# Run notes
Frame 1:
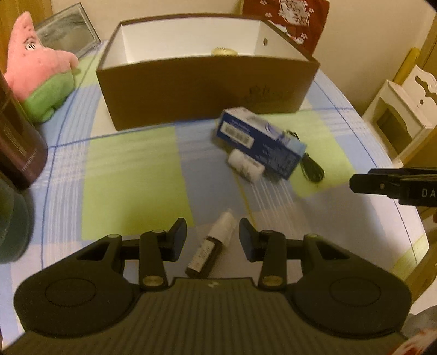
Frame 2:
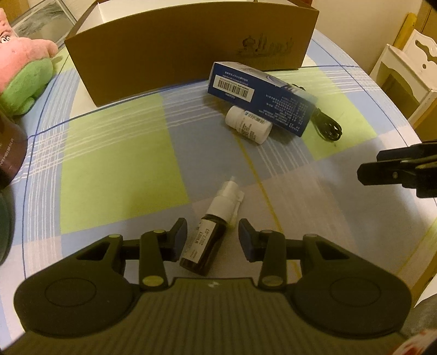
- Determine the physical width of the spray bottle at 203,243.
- 0.9 in
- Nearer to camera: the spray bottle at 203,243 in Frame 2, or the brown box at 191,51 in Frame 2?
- The spray bottle
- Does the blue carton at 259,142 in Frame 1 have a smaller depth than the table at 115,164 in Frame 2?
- No
